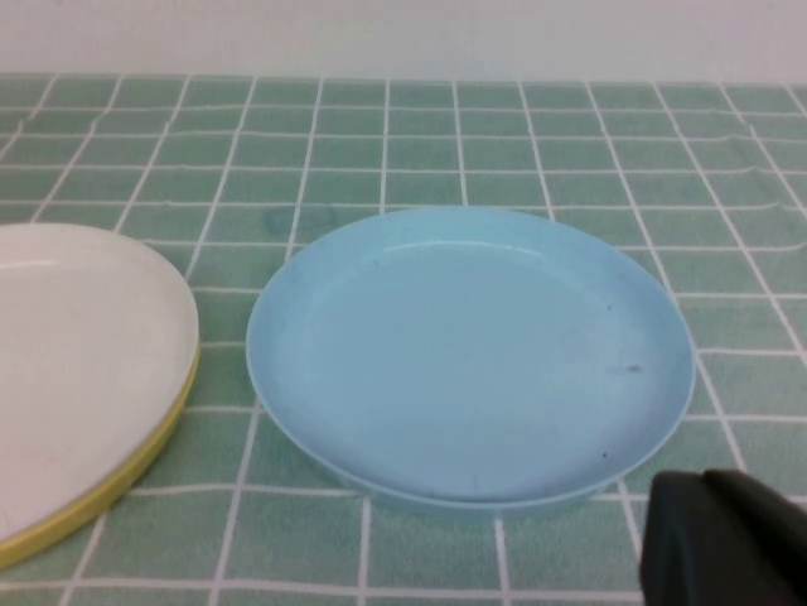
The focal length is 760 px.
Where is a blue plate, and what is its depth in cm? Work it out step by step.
Position in the image: (469, 352)
Edge pixels: (246, 338), (695, 378)
Size in the image = √((695 - 246)² + (378 - 338)²) = 451 px
True size ≈ 18.8 cm
Depth = focal length · true size / size in the image = 760 · 18.8 / 451 = 31.7 cm
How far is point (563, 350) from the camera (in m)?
0.344
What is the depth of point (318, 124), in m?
0.492
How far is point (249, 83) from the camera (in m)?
0.529
